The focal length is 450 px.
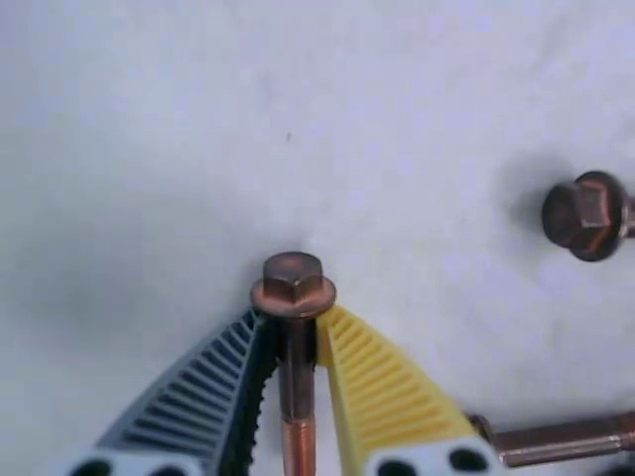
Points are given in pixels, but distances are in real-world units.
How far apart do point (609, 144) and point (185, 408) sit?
0.390 feet

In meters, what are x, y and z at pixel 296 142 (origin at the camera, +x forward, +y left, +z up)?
(0.116, 0.006, 0.026)

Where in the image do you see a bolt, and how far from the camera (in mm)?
(292, 284), 108 mm

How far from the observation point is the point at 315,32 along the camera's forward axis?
107 mm

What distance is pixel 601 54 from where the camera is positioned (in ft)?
0.35

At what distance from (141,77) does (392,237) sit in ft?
0.25

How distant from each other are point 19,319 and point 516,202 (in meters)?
0.15

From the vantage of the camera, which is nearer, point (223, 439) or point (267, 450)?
point (223, 439)

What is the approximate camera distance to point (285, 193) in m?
0.12

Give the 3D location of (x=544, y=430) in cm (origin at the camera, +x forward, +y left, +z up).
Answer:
(13.9, -6.9, -5.9)

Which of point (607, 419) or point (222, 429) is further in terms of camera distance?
point (607, 419)

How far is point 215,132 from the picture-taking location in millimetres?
115

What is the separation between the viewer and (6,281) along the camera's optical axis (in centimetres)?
13.1

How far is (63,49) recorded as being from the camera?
0.357ft

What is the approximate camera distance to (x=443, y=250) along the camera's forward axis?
12.4 cm

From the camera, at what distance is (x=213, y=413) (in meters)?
0.09

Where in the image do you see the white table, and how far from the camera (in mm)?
(148, 119), 114 mm

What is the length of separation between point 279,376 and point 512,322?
0.07m
